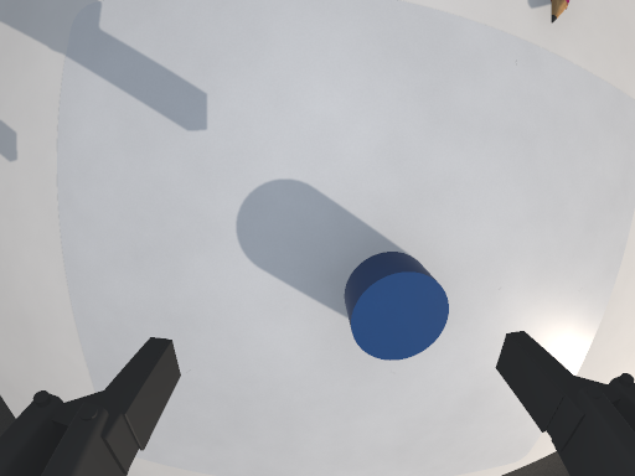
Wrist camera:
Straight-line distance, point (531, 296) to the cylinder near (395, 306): 91 mm.
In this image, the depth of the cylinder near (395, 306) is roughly 117 mm.
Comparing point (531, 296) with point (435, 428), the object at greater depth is point (435, 428).
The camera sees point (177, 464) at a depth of 176 mm.
